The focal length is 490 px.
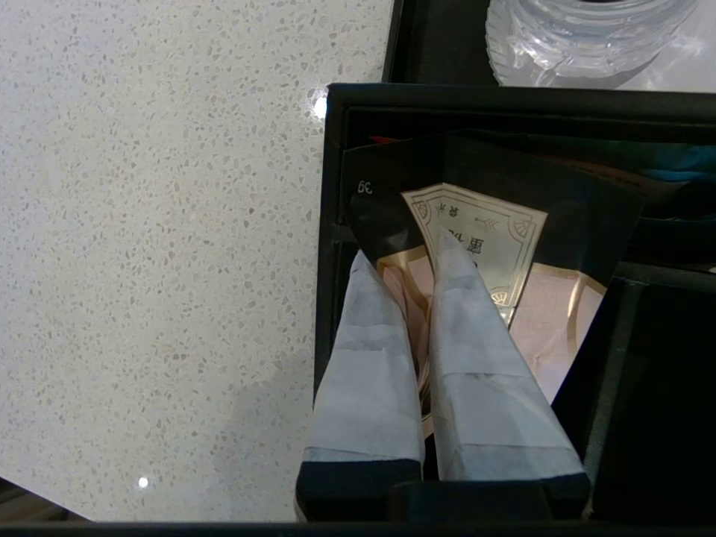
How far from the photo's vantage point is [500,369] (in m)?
0.09

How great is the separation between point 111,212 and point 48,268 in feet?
0.20

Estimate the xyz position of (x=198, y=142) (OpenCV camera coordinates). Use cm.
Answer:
(-8.7, -6.8, 26.5)

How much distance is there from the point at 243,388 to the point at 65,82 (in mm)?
220

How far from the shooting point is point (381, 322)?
105 mm

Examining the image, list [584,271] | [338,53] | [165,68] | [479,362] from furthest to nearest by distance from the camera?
1. [165,68]
2. [338,53]
3. [584,271]
4. [479,362]

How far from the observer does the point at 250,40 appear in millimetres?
255

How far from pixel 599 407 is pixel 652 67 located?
13.3 cm

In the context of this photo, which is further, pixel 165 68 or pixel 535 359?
pixel 165 68

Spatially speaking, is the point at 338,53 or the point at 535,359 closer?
the point at 535,359

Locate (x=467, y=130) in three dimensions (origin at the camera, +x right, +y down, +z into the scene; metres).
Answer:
(0.028, -0.035, 0.124)

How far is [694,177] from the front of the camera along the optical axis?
0.11 metres

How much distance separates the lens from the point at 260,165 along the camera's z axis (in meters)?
0.25

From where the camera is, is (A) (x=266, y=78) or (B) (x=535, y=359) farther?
(A) (x=266, y=78)

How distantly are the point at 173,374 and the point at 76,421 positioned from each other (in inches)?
3.25

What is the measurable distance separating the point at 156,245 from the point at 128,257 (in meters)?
0.02

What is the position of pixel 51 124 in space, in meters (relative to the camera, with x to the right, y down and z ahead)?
(-0.192, -0.090, 0.306)

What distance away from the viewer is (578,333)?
0.12m

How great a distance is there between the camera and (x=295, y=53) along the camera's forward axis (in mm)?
245

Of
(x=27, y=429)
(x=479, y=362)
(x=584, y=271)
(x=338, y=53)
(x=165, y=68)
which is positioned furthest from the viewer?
(x=27, y=429)

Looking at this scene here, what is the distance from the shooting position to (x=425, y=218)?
12.2 cm

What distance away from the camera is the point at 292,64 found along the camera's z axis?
9.67 inches

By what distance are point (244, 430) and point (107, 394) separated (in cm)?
9.6
